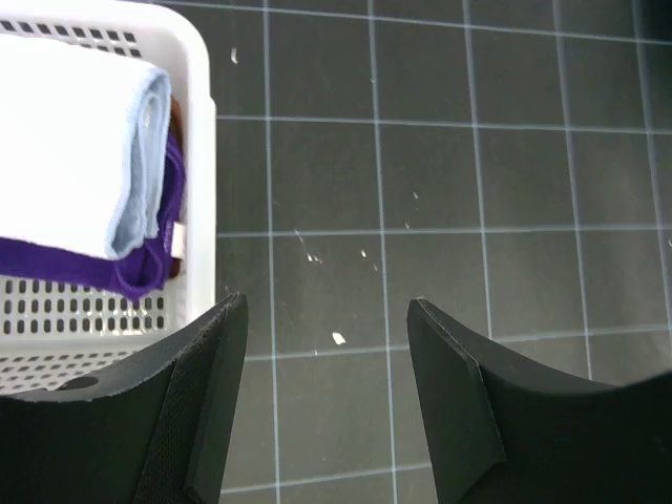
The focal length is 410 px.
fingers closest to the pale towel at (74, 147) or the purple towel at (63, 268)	the pale towel
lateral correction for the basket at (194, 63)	left
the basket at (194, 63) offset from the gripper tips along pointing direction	18.2 centimeters
